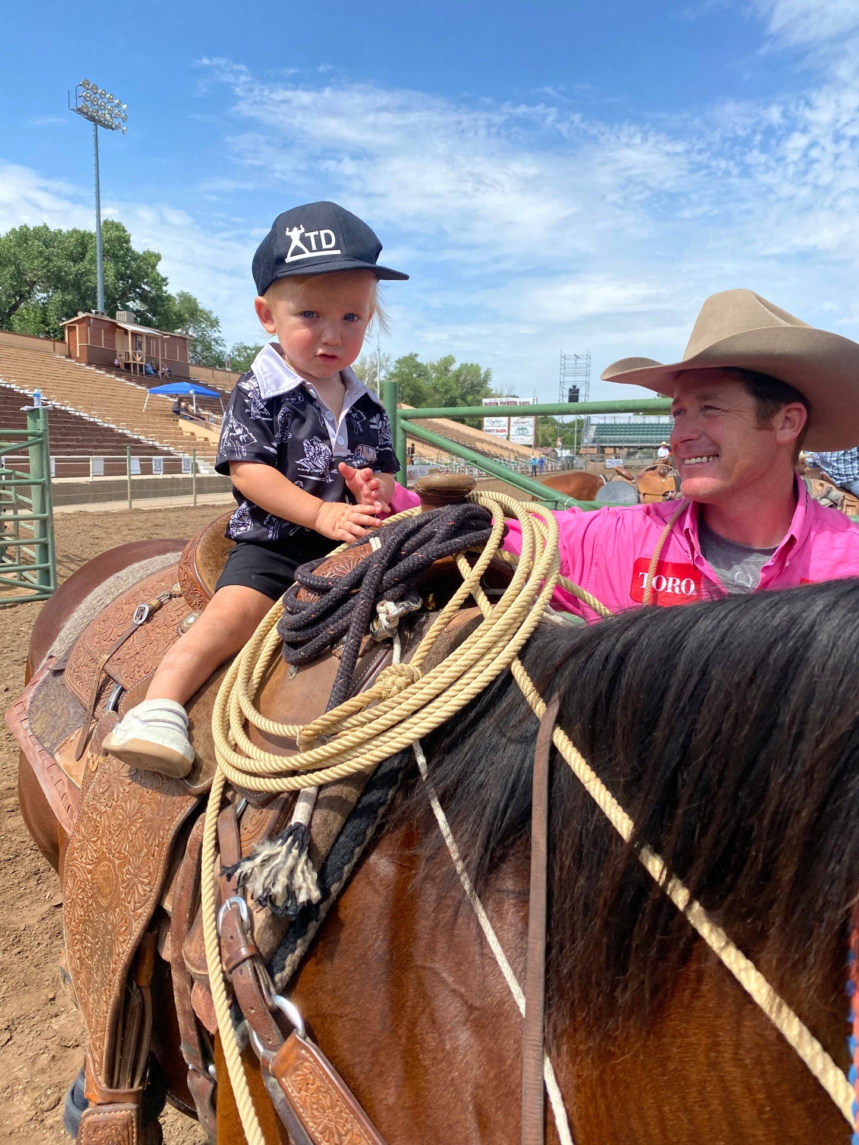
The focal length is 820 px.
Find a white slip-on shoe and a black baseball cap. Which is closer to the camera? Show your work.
White slip-on shoe: at (154, 738), depth ≈ 87.9 cm
Black baseball cap: at (317, 245), depth ≈ 105.3 cm
Depths: 87.9 < 105.3
Answer: white slip-on shoe
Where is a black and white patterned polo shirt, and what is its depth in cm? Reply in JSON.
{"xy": [298, 443], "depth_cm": 111.1}
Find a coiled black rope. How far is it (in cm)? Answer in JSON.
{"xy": [371, 586], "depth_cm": 80.3}
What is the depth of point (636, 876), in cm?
61.0
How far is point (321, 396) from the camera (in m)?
1.141
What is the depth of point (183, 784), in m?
0.910
